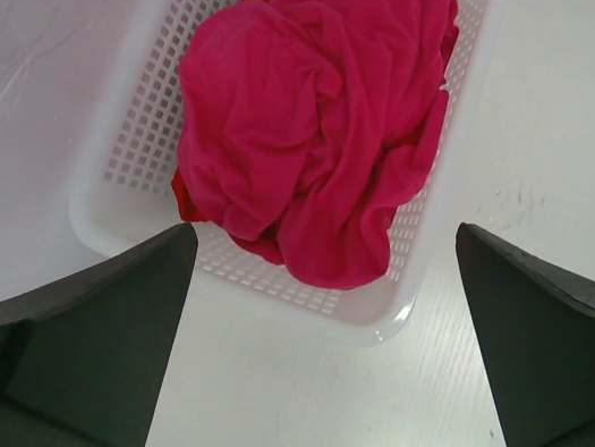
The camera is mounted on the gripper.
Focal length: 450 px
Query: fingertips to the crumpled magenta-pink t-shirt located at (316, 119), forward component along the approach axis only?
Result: 16.3 cm
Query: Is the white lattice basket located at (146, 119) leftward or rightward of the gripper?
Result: Left
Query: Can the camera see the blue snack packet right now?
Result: No
